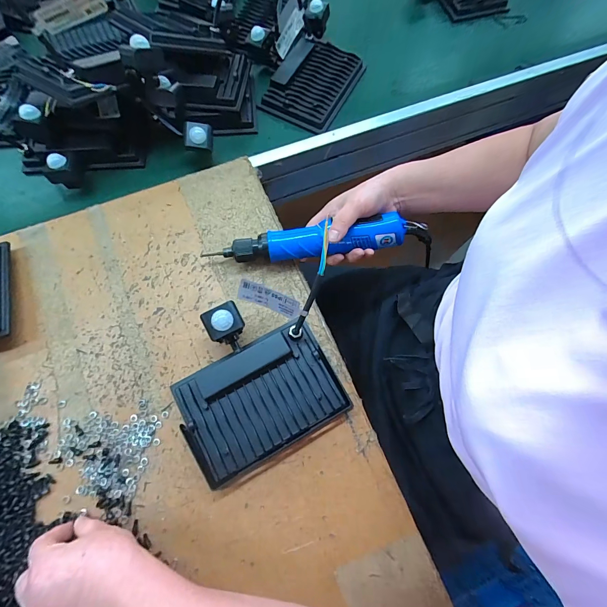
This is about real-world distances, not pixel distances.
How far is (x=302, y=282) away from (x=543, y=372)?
28.3 cm

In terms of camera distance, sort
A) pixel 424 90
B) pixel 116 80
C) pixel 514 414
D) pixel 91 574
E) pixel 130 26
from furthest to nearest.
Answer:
pixel 424 90
pixel 130 26
pixel 116 80
pixel 91 574
pixel 514 414

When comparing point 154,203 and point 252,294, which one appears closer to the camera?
point 252,294

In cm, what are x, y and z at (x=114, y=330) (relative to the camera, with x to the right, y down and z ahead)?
(-24.2, 3.5, 40.0)

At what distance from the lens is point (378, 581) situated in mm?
332

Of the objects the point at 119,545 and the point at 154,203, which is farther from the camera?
the point at 154,203

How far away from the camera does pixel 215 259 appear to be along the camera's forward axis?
430 mm

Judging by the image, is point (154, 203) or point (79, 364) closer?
point (79, 364)

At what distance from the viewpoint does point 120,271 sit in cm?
42.2

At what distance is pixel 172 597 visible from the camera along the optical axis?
238 mm

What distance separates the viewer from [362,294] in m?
0.530

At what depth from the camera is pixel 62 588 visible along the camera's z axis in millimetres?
255

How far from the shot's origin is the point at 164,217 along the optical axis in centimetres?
44.5

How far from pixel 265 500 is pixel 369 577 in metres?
0.135

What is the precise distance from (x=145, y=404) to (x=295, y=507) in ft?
0.702

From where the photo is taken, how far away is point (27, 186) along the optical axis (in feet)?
1.608

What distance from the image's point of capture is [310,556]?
338mm

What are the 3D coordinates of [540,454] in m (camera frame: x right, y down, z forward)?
(0.149, 0.095, 0.197)

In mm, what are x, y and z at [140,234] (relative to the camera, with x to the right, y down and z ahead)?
(-229, -98, 439)

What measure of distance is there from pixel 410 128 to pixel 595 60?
40.0cm

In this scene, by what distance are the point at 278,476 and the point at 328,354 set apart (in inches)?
6.08

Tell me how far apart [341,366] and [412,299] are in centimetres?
17.4

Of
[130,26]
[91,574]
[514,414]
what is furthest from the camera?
[130,26]
